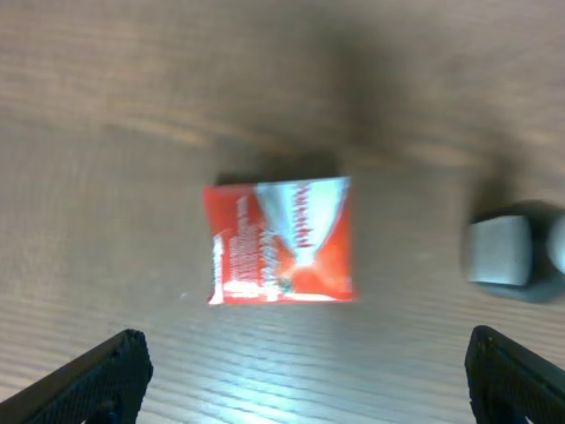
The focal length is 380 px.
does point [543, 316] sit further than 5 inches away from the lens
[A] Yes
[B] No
A
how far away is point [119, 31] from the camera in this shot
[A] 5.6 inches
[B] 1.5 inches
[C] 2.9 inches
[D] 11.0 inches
D
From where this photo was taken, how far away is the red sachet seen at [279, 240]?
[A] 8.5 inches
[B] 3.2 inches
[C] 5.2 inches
A
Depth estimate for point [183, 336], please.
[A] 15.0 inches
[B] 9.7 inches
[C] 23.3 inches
B
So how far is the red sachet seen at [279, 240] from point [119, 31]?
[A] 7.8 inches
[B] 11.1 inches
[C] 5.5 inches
A
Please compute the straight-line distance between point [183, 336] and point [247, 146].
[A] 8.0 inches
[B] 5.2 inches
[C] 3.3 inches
B
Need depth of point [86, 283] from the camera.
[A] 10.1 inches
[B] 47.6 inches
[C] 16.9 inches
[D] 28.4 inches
A
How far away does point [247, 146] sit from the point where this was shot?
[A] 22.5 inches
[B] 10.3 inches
B
